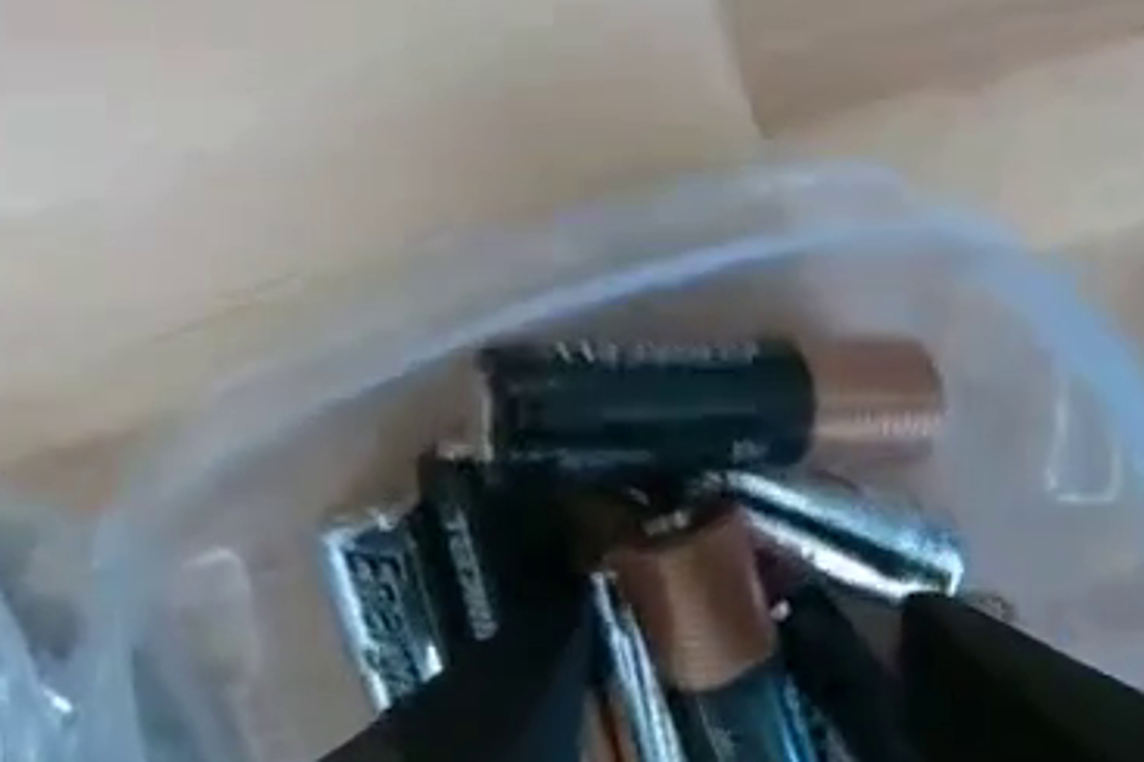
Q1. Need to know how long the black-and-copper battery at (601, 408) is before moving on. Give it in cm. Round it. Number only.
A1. 6

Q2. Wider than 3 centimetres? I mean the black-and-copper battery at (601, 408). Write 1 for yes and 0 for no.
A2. 0

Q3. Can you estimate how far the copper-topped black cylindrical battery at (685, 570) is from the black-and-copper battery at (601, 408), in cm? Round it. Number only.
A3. 2

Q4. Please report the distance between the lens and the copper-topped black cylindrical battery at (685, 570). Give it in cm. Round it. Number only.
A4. 11

